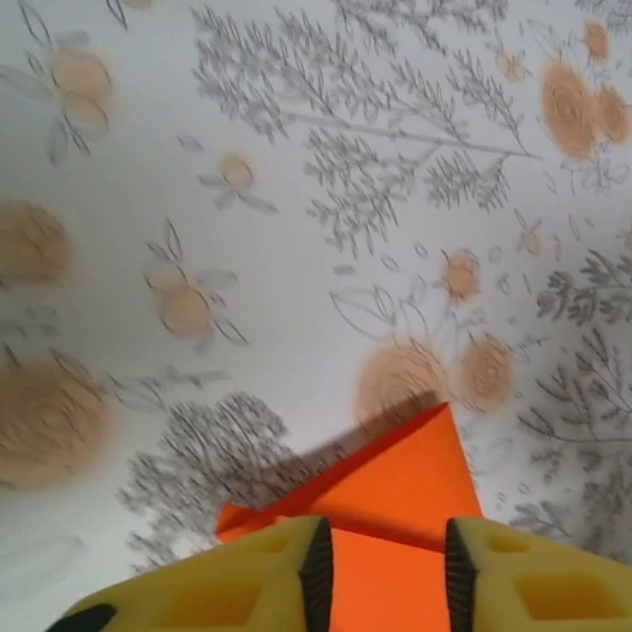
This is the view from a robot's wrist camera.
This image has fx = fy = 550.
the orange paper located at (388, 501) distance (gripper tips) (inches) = 3.0
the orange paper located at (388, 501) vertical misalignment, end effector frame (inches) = down by 1.8
